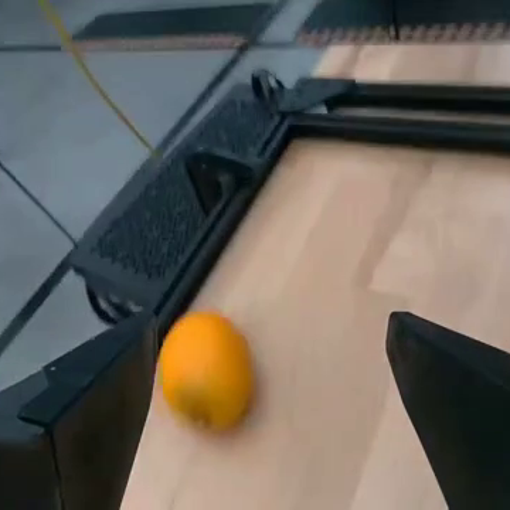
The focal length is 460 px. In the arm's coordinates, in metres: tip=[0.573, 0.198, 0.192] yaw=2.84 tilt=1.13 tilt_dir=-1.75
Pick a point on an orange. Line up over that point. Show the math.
Orange: at (206, 371)
Where the gripper would land: below the picture
Gap right in the picture ≈ -0.064 m
Gap up in the picture ≈ 0.073 m
Picture right, in the arm's axes = (cos(yaw), sin(yaw)) = (cos(2.84), sin(2.84)) = (-0.955, 0.297)
Picture up, in the arm's axes = (-sin(yaw), cos(yaw)) = (-0.297, -0.955)
Move = gap right * picture right + gap up * picture up = -0.064 * (-0.955, 0.297) + 0.073 * (-0.297, -0.955) = (0.039, -0.089) m
Target = tip + move = (0.573, 0.198) + (0.039, -0.089) = (0.612, 0.109) m
Distance to move = sqrt(0.039^2 + (-0.089)^2) = 0.097 m
Lined up already (within 0.02 m)? 0.097 >= 0.02, so no
